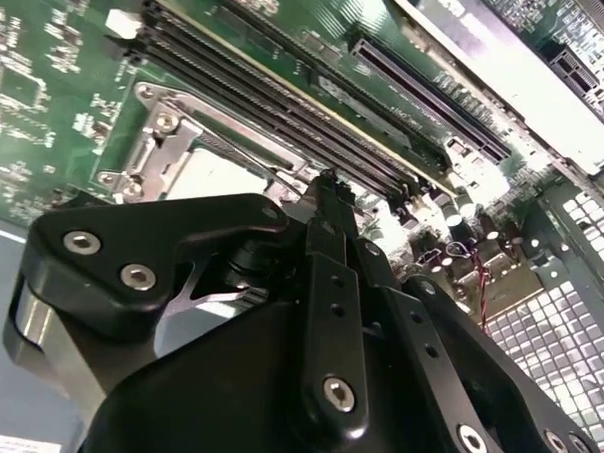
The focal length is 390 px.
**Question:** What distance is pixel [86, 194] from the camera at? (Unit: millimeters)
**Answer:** 202 millimeters

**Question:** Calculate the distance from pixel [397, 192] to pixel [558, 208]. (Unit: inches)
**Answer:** 3 inches

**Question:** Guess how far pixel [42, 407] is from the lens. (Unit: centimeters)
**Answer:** 18 centimeters

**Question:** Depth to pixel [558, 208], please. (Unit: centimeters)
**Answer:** 20 centimeters

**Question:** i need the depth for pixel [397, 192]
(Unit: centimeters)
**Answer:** 20 centimeters

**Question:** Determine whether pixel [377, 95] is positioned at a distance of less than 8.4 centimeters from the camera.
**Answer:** no

